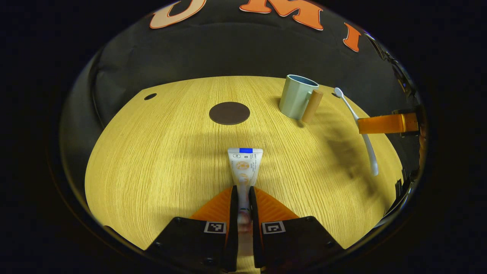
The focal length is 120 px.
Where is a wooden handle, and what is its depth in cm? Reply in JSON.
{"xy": [312, 106], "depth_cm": 19.8}
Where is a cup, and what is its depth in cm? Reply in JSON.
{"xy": [296, 97], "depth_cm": 22.2}
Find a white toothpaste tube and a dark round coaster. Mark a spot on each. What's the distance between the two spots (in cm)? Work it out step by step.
White toothpaste tube: at (244, 163), depth ≈ 15.3 cm
Dark round coaster: at (229, 112), depth ≈ 27.1 cm
Gap across the image ≈ 11.1 cm
Depth gap = 27.1 − 15.3 = 11.8 cm
Total distance = √(gap across the image² + depth gap²) = √(11.1² + 11.8²) = 16.2 cm
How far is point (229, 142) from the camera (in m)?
0.21
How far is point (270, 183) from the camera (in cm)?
16.4
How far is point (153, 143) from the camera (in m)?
0.20
